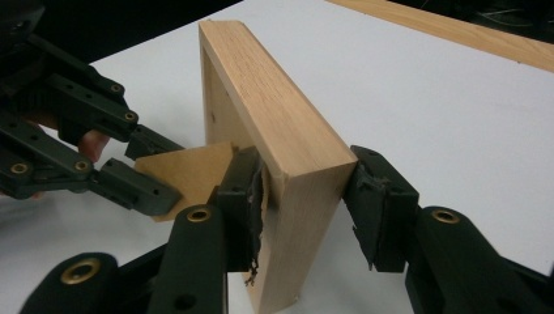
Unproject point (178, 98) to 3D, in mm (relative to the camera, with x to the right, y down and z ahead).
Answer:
(-112, -66, 325)

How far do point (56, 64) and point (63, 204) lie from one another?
5.31 inches

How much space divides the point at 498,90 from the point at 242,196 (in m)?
0.306

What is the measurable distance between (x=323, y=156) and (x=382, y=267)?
0.113 feet

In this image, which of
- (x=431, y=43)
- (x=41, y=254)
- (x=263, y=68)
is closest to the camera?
(x=263, y=68)

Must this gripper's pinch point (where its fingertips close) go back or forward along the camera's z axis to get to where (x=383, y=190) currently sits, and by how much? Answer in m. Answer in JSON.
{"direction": "back", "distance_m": 0.042}

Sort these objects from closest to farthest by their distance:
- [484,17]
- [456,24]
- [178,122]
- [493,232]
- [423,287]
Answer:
[423,287] → [493,232] → [178,122] → [456,24] → [484,17]

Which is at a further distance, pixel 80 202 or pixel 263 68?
pixel 80 202

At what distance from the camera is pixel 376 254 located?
2.95 inches

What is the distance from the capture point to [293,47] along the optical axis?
369 mm

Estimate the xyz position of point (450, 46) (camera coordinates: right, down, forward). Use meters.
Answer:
(0.202, -0.129, 0.329)

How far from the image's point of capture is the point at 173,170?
0.509 ft

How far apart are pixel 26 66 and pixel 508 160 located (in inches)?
12.51

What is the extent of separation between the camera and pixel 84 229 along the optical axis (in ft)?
0.726

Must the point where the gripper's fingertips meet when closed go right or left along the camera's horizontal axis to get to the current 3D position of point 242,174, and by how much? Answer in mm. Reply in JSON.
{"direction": "left", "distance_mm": 18}

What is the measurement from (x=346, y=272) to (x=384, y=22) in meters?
0.345

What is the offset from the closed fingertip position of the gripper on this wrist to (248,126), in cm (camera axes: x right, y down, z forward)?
(-1.8, -1.7, -1.4)

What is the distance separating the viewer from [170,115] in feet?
1.002

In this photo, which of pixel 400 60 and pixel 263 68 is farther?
pixel 400 60

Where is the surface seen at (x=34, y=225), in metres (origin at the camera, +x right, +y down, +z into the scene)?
(-0.197, 0.056, 0.229)

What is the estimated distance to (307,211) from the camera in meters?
0.091

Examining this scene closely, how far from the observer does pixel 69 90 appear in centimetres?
15.6

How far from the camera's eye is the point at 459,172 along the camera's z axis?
0.216 metres

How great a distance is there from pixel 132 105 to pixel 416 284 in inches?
13.35

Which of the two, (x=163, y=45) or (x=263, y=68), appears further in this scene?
(x=163, y=45)

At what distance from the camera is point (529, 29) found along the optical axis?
138.0 centimetres

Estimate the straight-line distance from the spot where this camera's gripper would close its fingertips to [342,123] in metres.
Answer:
0.167
